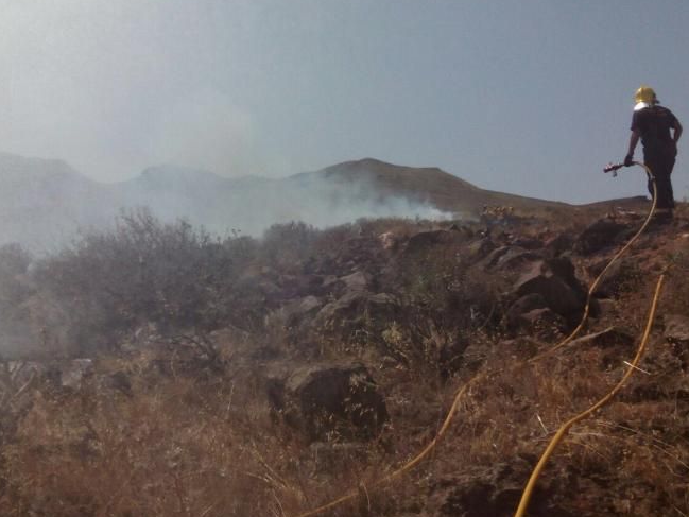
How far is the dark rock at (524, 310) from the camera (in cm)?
619.5
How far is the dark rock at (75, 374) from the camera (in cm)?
603.9
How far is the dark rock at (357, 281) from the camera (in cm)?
791.4
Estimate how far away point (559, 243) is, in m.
8.734
